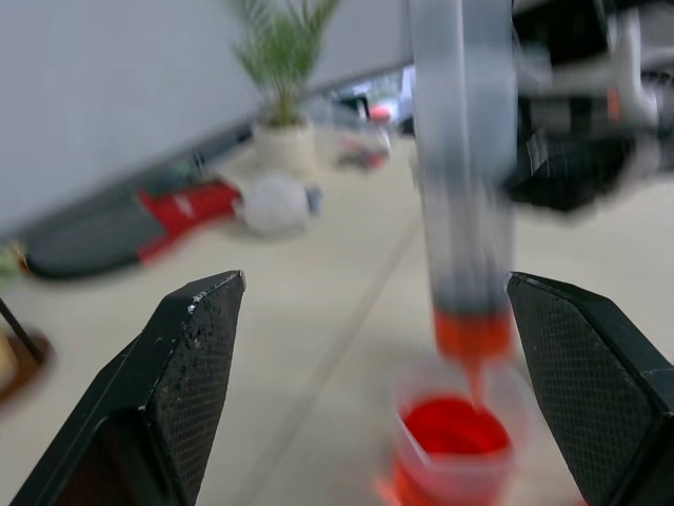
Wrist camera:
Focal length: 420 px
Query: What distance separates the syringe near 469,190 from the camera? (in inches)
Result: roughly 5.9 inches
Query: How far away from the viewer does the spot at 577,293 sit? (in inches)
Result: roughly 3.1 inches
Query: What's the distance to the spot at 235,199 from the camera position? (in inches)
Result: roughly 21.6 inches
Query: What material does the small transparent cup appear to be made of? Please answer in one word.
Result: Plastic
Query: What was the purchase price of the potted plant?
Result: The photo cannot show that.
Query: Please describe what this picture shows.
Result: Between two dark gripper fingers, a clear tube holding red liquid is positioned over a small cup of red liquid on a pale tabletop, with a potted plant and other blurred items in the background.
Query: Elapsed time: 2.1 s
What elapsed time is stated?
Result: The stated elapsed time is 2.1 s.
